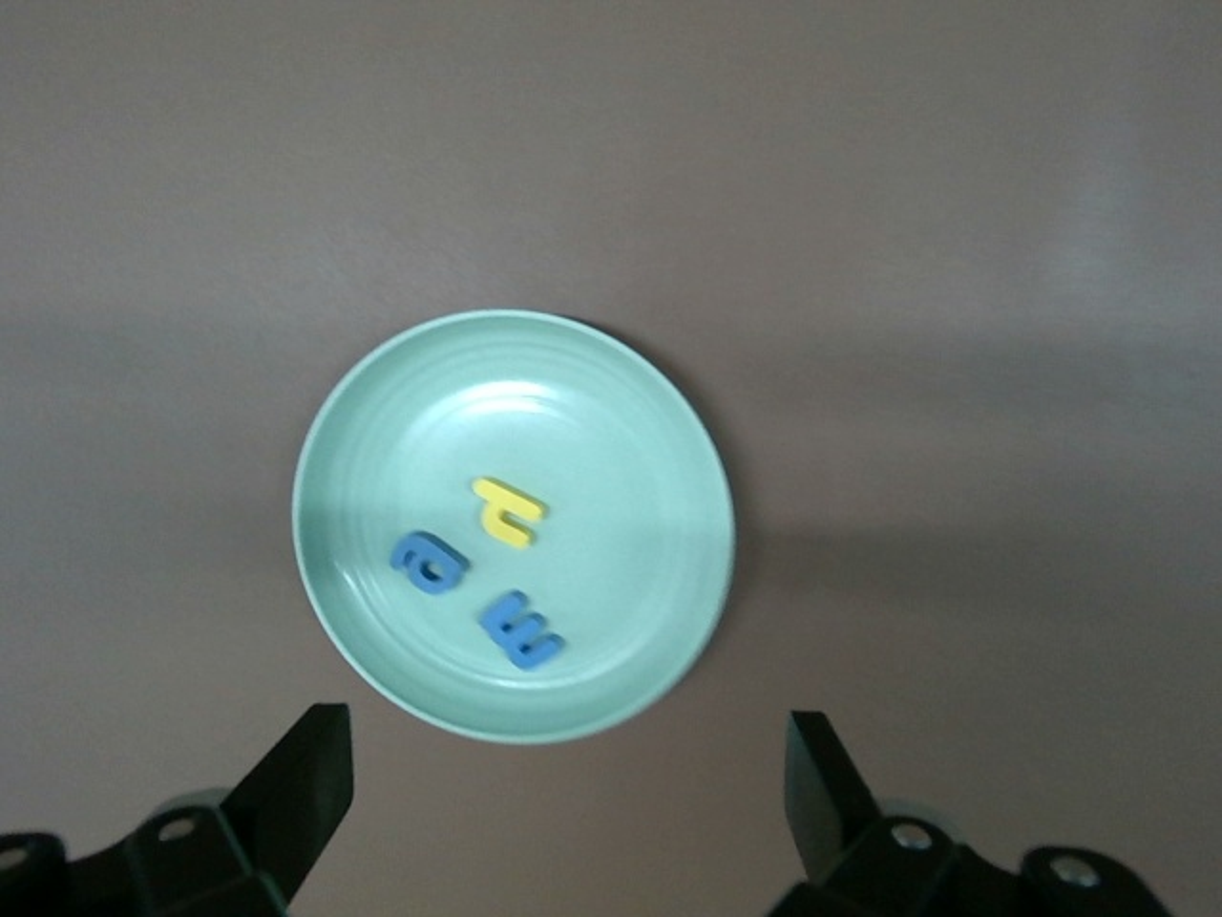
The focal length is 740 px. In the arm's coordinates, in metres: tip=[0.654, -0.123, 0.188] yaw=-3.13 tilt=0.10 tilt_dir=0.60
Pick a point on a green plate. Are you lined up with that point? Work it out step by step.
Green plate: at (631, 440)
Where the gripper would land: (626, 543)
Gap right in the picture ≈ 0.004 m
Gap up in the picture ≈ 0.049 m
Picture right, in the arm's axes = (cos(yaw), sin(yaw)) = (cos(-3.13), sin(-3.13)) = (-1.000, -0.012)
Picture up, in the arm's axes = (-sin(yaw), cos(yaw)) = (0.012, -1.000)
Move = gap right × picture right + gap up × picture up = 0.004 × (-1.000, -0.012) + 0.049 × (0.012, -1.000) = (-0.003, -0.049) m
Target = tip + move = (0.654, -0.123) + (-0.003, -0.049) = (0.651, -0.172) m
Length of the move = √((-0.003)² + (-0.049)²) = 0.049 m
Lined up (within 0.02 m)? 0.049 ≥ 0.02, so no
